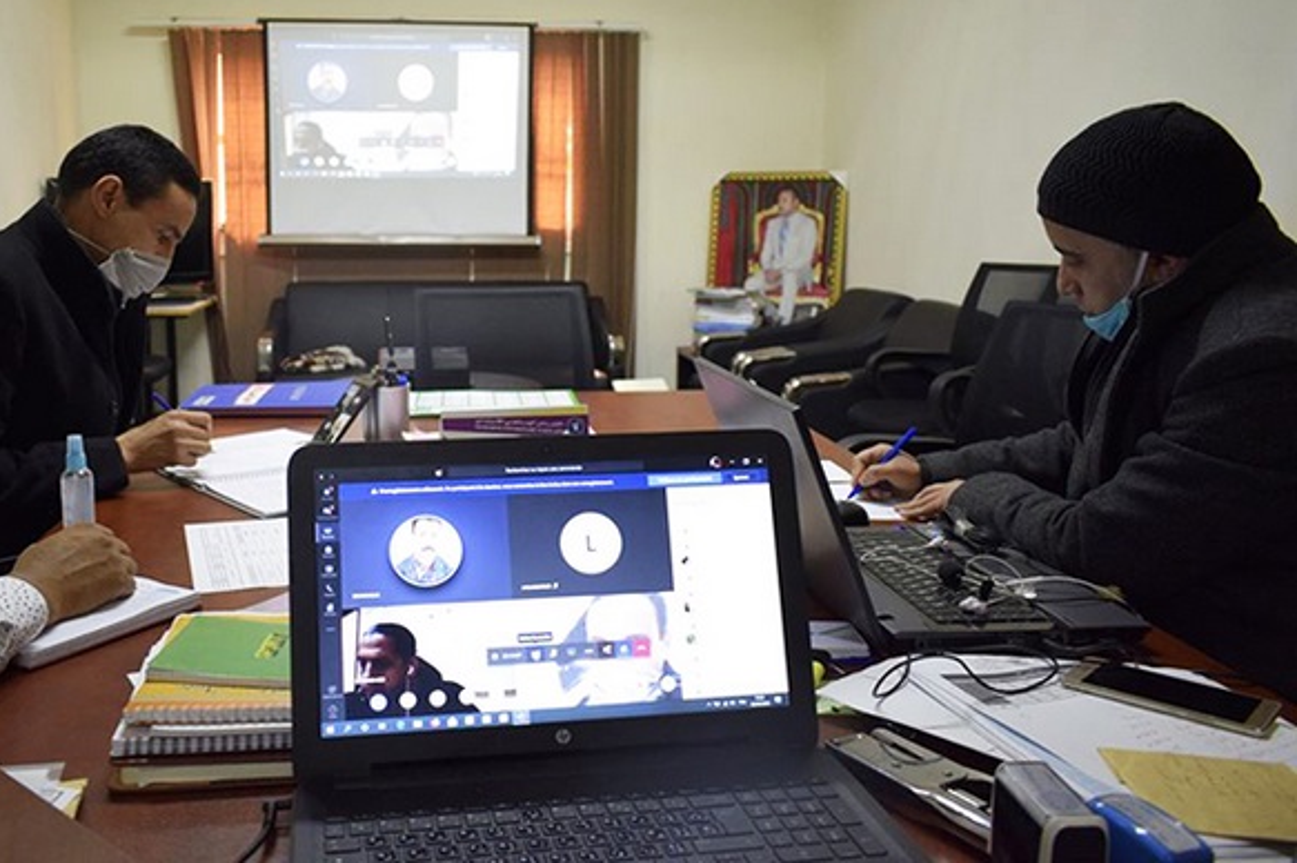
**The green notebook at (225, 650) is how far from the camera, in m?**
About 1.10 metres.

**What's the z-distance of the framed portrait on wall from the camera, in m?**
About 4.65 metres.

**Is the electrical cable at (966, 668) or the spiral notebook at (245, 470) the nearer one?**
The electrical cable.

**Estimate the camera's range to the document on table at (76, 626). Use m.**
About 1.22 metres.

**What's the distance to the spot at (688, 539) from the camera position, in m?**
About 1.00 metres.

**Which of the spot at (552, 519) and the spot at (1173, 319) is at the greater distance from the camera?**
The spot at (1173, 319).

